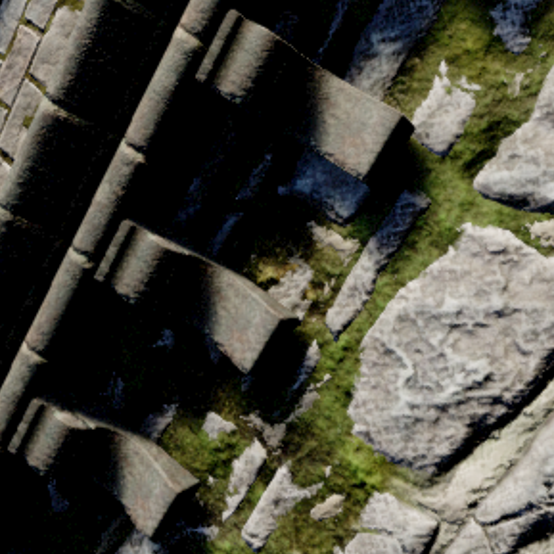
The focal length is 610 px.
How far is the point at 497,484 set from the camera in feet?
8.11

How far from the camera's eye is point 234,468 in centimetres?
301

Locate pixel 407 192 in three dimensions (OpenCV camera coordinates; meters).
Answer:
(0.58, -0.36, 2.65)

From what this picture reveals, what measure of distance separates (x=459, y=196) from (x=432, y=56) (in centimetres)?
61

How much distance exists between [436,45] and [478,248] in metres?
0.88

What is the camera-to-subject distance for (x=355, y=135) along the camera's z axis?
8.50ft

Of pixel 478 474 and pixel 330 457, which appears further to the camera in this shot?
pixel 330 457

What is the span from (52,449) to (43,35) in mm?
1892

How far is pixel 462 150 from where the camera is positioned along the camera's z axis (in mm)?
2546

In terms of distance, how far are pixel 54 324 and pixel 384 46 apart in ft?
6.39

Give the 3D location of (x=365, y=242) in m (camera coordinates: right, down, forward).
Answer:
(0.41, -0.15, 2.73)

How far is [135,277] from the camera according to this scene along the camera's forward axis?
2.83 metres

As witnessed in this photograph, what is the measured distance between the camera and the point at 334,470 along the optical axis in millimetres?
2785

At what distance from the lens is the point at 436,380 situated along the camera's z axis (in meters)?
2.59

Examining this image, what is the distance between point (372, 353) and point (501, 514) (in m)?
0.87

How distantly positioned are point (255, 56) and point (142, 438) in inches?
76.0

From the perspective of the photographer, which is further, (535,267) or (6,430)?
(6,430)

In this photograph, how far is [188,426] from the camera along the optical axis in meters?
3.12

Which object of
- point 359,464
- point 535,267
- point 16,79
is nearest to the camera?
point 535,267

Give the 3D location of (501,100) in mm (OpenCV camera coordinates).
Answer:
(936, -721, 2482)

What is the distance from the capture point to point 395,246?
2.67 meters

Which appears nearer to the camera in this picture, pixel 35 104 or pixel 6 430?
pixel 35 104

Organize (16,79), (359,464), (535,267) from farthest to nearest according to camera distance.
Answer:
(16,79)
(359,464)
(535,267)
